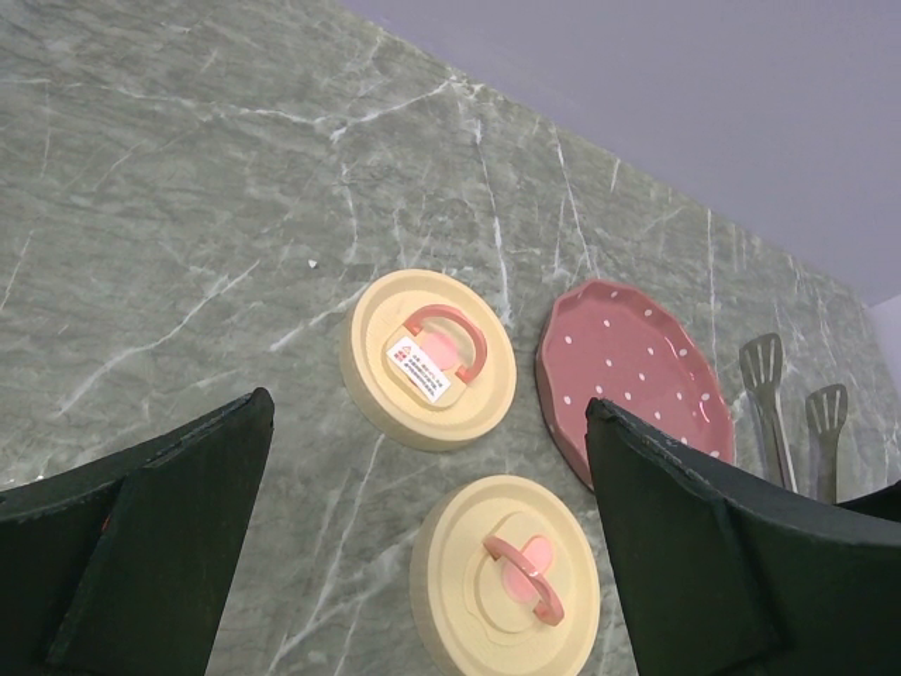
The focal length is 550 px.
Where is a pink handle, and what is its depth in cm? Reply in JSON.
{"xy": [549, 609], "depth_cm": 27.8}
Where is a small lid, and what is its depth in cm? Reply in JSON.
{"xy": [504, 587], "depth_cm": 29.3}
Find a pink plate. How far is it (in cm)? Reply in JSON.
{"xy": [611, 345], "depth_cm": 44.1}
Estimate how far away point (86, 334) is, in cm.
26.1
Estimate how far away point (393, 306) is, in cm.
34.3
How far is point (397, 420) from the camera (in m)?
0.305
